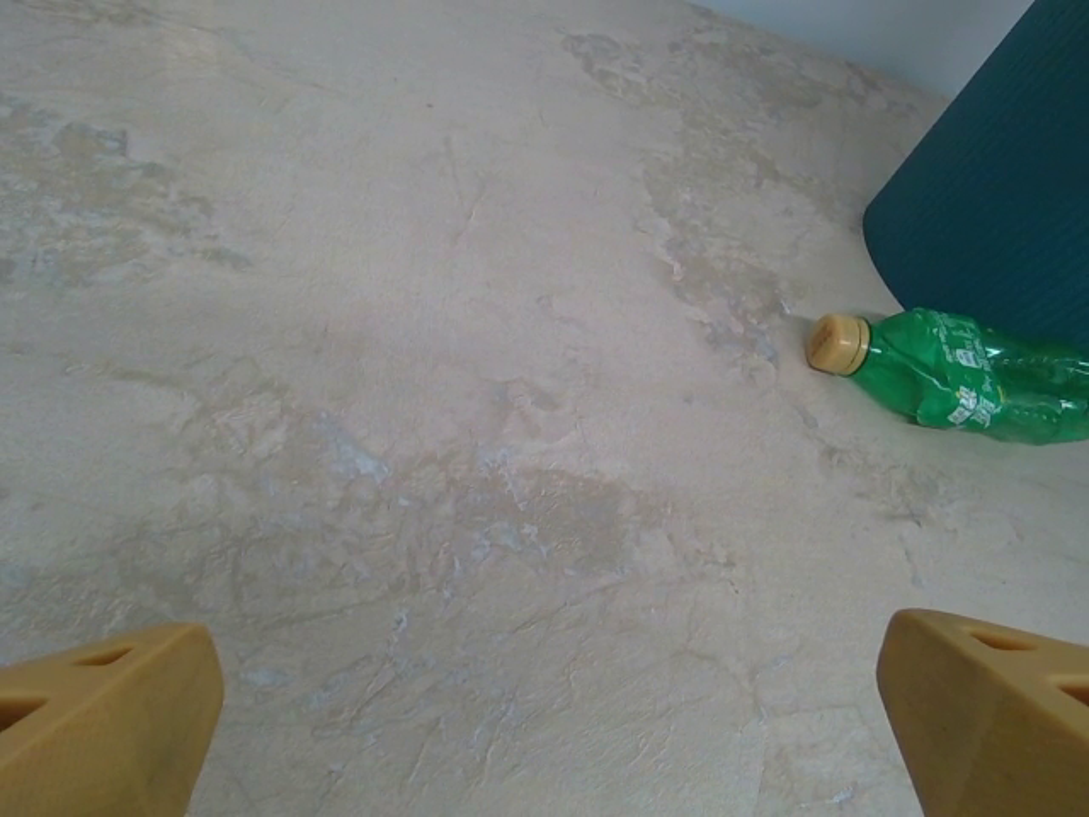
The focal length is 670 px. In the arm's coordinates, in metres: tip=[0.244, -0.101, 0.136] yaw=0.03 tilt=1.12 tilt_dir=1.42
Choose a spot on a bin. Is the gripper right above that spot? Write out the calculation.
Bin: at (1004, 188)
Where the gripper would land: (388, 766)
Gap right in the image ≈ 0.282 m
Gap up in the image ≈ 0.285 m
Image right, in the arm's axes = (cos(yaw), sin(yaw)) = (cos(0.03), sin(0.03)) = (1.000, 0.030)
Image up, in the arm's axes = (-sin(yaw), cos(yaw)) = (-0.030, 1.000)
Move = gap right · image right + gap up · image up = 0.282 · (1.000, 0.030) + 0.285 · (-0.030, 1.000) = (0.273, 0.293) m
Goal = tip + move = (0.244, -0.101) + (0.273, 0.293) = (0.517, 0.192) m
Distance to move = √(0.273² + 0.293²) = 0.400 m
Lined up (within 0.02 m)? 0.400 ≥ 0.02, so no
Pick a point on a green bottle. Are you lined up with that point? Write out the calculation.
Green bottle: at (962, 378)
Where the gripper would land: (388, 766)
Gap right in the image ≈ 0.260 m
Gap up in the image ≈ 0.183 m
Image right, in the arm's axes = (cos(yaw), sin(yaw)) = (cos(0.03), sin(0.03)) = (1.000, 0.030)
Image up, in the arm's axes = (-sin(yaw), cos(yaw)) = (-0.030, 1.000)
Move = gap right · image right + gap up · image up = 0.260 · (1.000, 0.030) + 0.183 · (-0.030, 1.000) = (0.255, 0.191) m
Goal = tip + move = (0.244, -0.101) + (0.255, 0.191) = (0.499, 0.090) m
Distance to move = √(0.255² + 0.191²) = 0.319 m
Lined up (within 0.02 m)? 0.319 ≥ 0.02, so no
